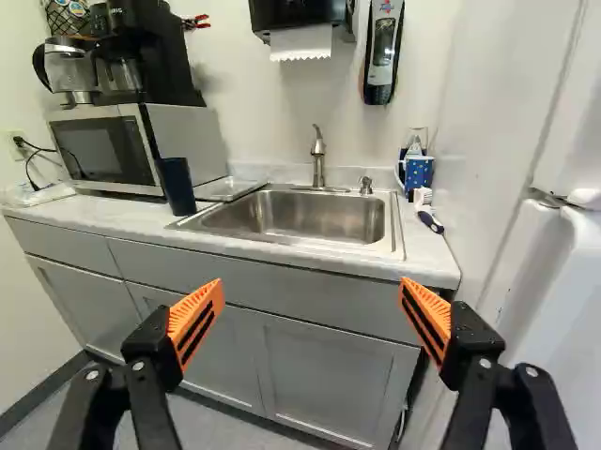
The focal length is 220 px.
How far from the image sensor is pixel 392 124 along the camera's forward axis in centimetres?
84.7

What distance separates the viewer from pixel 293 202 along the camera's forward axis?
0.925m

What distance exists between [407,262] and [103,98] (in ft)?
3.606

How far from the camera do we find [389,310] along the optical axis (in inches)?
18.49

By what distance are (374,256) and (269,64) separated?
888 millimetres

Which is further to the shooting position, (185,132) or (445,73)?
(185,132)

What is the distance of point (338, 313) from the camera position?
0.513 meters

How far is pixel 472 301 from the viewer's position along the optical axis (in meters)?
0.343

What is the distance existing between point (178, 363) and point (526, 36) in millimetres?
499

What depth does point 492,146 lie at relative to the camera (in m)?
0.339

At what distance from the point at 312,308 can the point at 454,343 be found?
0.441 metres

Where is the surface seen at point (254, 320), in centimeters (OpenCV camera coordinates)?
(-15.2, 23.6, 61.3)

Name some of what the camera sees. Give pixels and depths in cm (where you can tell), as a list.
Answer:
- cup (177, 189): 63.8 cm
- tray (230, 189)
- sink (300, 217): 93.5 cm
- counter (84, 212): 72.1 cm
- coffee maker (154, 56): 72.1 cm
- microwave (102, 150): 75.6 cm

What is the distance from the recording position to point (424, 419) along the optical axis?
48.0cm

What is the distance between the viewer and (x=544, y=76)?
23.0 cm

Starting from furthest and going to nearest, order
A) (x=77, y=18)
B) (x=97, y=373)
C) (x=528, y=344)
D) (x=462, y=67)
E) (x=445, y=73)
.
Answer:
(x=77, y=18) > (x=445, y=73) > (x=462, y=67) > (x=528, y=344) > (x=97, y=373)

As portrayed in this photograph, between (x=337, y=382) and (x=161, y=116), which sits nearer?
(x=337, y=382)

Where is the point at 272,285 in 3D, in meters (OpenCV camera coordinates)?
(-0.089, 0.122, 0.533)
